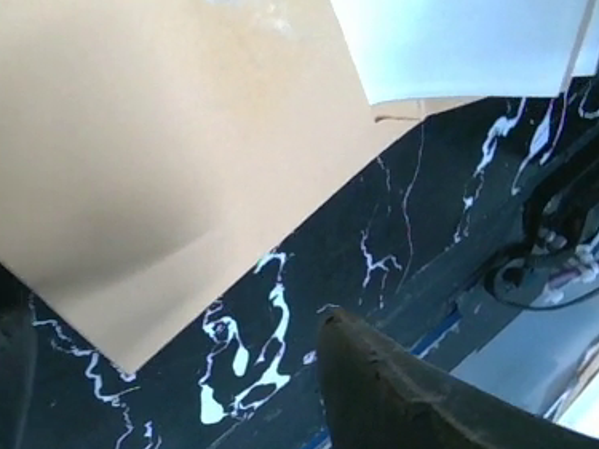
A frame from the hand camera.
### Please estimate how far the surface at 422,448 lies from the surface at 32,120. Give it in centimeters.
~8.4 centimeters

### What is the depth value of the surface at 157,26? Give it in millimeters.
About 128 millimeters from the camera.

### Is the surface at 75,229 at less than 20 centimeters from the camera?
Yes.

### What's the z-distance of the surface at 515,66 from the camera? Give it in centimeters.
It's roughly 16.9 centimeters from the lens.

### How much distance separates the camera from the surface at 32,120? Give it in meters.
That's 0.119 meters.

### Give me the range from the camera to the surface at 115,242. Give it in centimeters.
15.2 centimeters, roughly.

